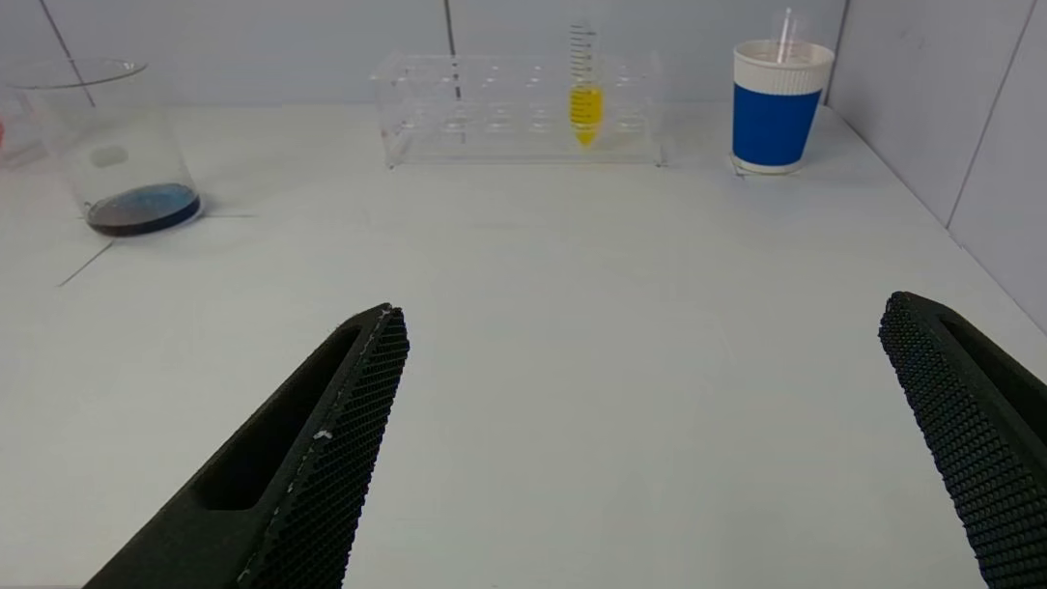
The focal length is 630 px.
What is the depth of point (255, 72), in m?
0.66
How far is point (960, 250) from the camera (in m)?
0.42
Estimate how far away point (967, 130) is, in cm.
42.2
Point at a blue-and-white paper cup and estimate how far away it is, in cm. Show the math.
Pixel: (778, 88)
Edge pixels: (781, 172), (784, 61)
Size in the image = √((784 - 781)² + (172 - 61)²) = 111 px
True size ≈ 8.6 cm
Distance from the camera = focal length · true size / size in the image = 630 · 8.6 / 111 = 48.8 cm
